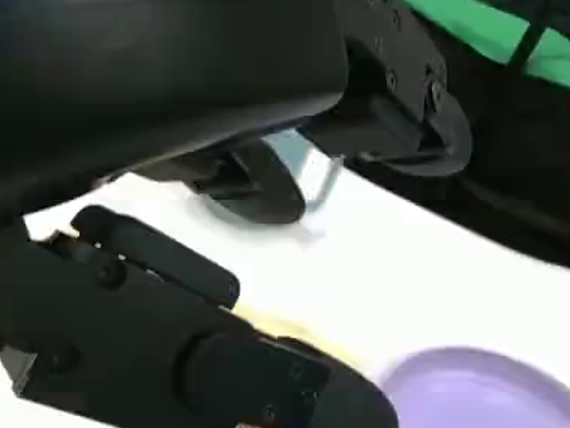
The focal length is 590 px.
Work out whether the spot at pixel column 39, row 419 or the spot at pixel column 522, row 215 is the more distant one. Reply in plain English.
Answer:
I'd go with the spot at pixel column 522, row 215.
Work out whether the spot at pixel column 513, row 54 or the spot at pixel column 281, row 311 is the more distant one. Reply in plain English.
Answer:
I'd go with the spot at pixel column 513, row 54.
Work out whether the spot at pixel column 344, row 346 or the spot at pixel column 566, row 287 is the more distant one. Reply in plain English.
Answer:
I'd go with the spot at pixel column 566, row 287.
